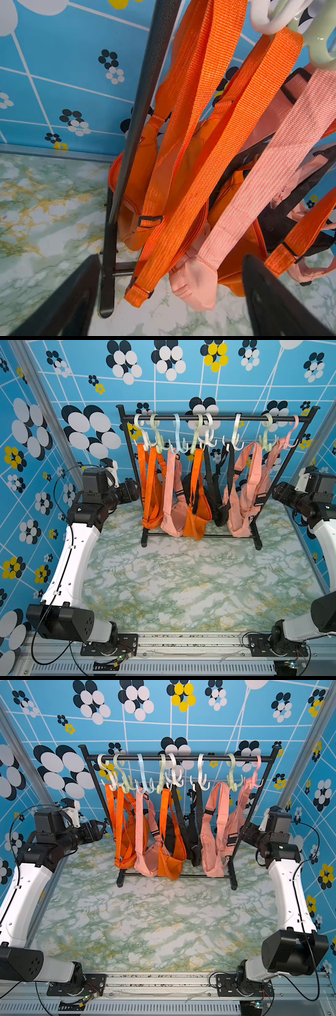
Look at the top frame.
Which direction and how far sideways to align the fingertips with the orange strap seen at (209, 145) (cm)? 4.0 right
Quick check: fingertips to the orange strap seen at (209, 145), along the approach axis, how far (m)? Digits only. 0.104
